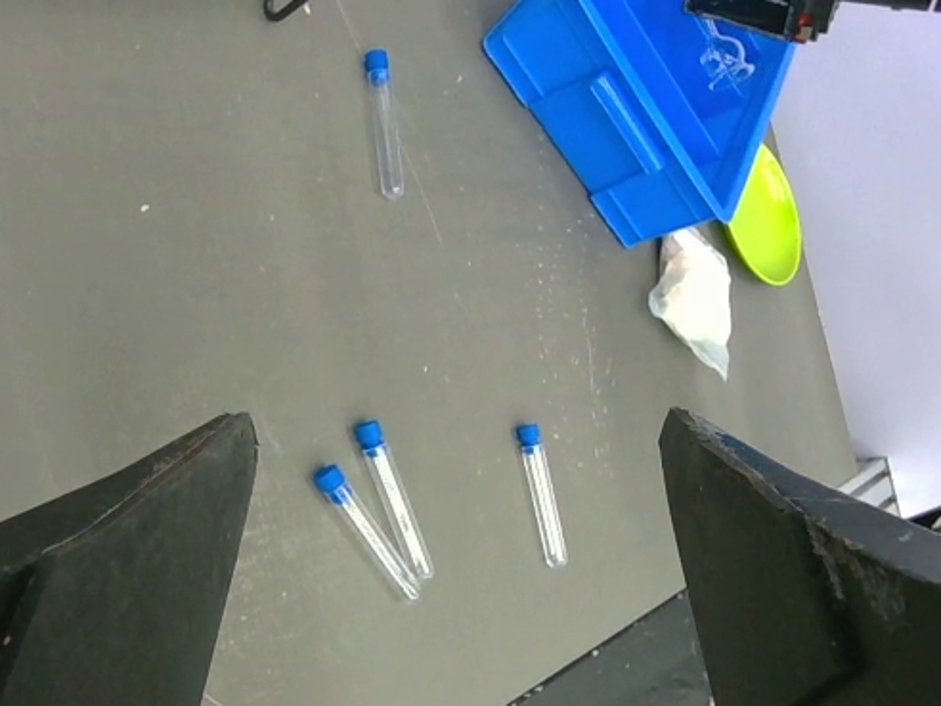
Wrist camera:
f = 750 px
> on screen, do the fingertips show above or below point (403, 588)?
above
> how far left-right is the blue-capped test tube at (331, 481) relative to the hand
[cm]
6 to the left
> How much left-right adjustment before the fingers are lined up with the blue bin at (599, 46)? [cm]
9 to the right
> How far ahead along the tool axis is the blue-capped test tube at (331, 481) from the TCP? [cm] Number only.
9
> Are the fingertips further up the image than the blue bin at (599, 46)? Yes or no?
no
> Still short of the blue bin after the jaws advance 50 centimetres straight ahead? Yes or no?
no
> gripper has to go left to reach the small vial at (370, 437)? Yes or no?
yes
